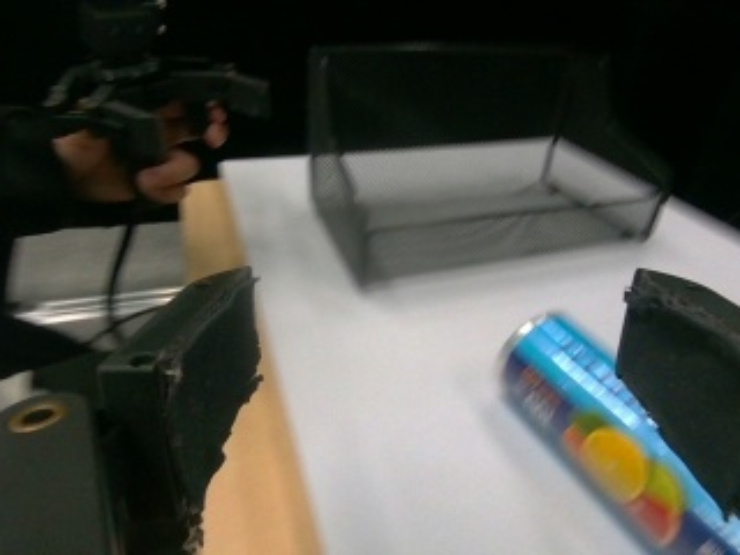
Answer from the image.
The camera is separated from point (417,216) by 0.529 m.
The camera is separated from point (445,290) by 0.414 m.
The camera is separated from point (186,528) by 0.070 m.
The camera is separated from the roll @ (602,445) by 0.237 m.
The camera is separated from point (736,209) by 1.663 m.
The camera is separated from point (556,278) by 0.437 m.
